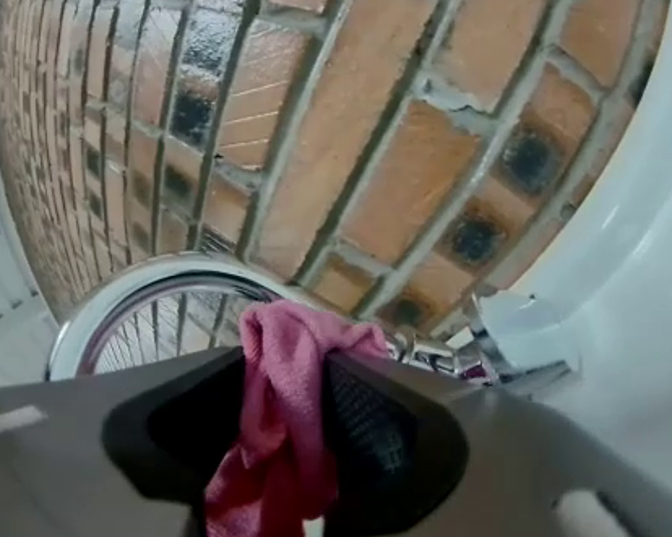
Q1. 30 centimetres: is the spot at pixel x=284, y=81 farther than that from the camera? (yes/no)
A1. no

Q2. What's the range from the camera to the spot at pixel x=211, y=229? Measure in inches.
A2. Roughly 8.6 inches from the viewpoint.

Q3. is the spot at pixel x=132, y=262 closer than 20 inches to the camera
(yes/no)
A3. yes

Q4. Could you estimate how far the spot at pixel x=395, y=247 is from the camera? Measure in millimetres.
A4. The camera is 183 millimetres from the spot at pixel x=395, y=247.

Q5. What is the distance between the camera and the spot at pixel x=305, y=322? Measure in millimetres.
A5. That's 103 millimetres.

